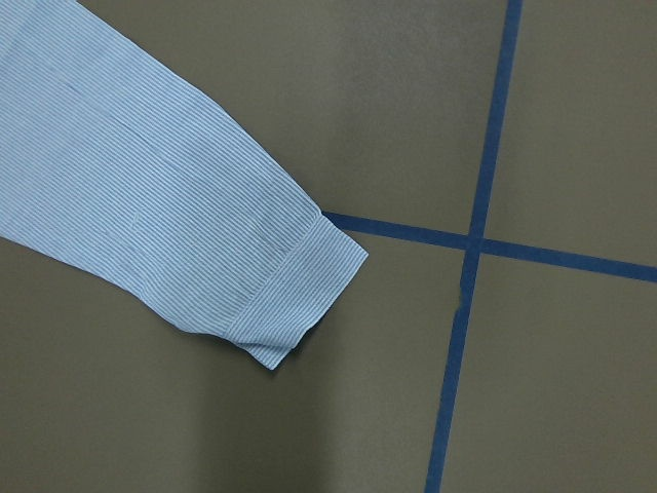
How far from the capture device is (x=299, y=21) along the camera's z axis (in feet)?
1.09

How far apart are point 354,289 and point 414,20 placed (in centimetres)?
19.1

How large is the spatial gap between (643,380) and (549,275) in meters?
0.09

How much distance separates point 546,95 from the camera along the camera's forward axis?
0.32 metres

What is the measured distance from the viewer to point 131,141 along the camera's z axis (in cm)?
32.8

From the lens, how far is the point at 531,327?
0.32 m

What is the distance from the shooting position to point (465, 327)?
1.054ft

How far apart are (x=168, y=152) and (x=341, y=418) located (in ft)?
0.71

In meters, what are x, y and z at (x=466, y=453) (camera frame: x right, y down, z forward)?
(0.092, 0.140, 0.318)

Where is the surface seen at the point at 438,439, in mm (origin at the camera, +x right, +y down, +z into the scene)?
(74, 131, 320)

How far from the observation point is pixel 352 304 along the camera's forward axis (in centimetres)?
32.5

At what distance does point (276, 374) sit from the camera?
32.6cm

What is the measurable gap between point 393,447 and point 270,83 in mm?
264

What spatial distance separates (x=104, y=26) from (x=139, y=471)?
0.31 meters

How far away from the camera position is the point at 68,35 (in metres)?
0.34

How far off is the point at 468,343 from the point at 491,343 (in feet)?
0.05

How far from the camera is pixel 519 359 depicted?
0.32 meters

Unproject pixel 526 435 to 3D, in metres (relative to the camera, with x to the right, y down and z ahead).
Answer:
(0.131, 0.128, 0.316)
